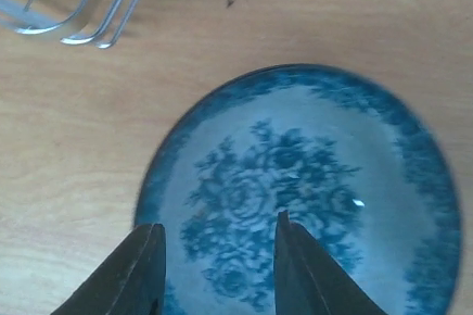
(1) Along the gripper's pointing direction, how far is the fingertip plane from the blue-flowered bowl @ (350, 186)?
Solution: 0.077 meters.
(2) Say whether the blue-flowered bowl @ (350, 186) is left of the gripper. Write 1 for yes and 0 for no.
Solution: 0
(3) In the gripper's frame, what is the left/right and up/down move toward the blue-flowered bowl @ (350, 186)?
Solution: 0.056 meters to the right, then 0.042 meters down.
